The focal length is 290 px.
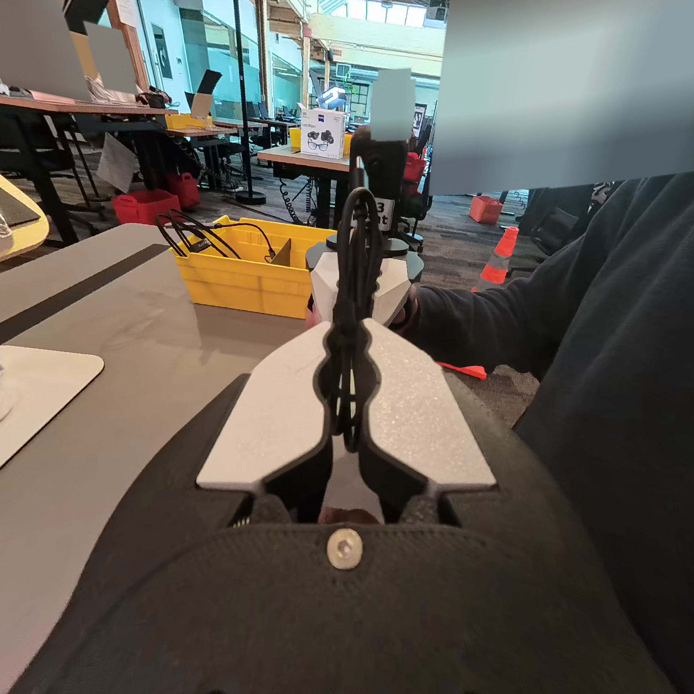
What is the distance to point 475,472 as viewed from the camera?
0.065 metres

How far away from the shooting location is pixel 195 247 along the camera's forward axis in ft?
1.585

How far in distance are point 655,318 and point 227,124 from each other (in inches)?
189.30

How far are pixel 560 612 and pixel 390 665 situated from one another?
26mm

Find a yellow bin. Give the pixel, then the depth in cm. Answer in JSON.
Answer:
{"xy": [240, 281], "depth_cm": 48.6}

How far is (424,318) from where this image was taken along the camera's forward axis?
345 mm

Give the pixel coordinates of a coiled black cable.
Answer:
(347, 375)

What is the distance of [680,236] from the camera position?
0.219 meters

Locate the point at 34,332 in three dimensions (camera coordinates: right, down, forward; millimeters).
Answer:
(-458, -21, 428)

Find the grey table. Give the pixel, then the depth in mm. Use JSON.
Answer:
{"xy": [150, 338], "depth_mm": 447}

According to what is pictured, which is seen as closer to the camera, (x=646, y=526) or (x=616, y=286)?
(x=646, y=526)

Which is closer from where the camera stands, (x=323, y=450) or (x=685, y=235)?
(x=323, y=450)

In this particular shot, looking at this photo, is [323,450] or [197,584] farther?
[323,450]

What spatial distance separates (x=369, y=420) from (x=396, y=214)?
238mm

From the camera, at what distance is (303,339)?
0.110 m

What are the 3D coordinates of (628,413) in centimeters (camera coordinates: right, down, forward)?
(19.5, 4.6, 20.2)

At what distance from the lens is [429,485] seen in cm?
6.2

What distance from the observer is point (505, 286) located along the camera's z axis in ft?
8.157

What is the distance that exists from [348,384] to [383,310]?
5.2 centimetres

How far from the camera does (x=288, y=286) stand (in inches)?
19.02
